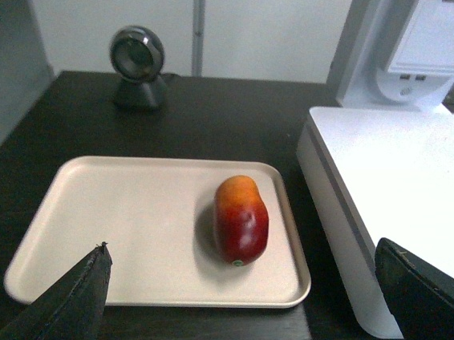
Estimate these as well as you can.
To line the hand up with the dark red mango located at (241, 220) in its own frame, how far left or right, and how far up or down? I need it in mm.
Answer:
20 millimetres to the right and 121 millimetres down
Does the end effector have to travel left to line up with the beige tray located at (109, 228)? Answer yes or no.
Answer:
yes
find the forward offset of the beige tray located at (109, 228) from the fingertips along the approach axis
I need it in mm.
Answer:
220 millimetres
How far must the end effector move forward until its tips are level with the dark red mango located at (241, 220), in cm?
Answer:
18.3 centimetres
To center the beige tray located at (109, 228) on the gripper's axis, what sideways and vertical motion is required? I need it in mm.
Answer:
127 millimetres to the left and 161 millimetres down
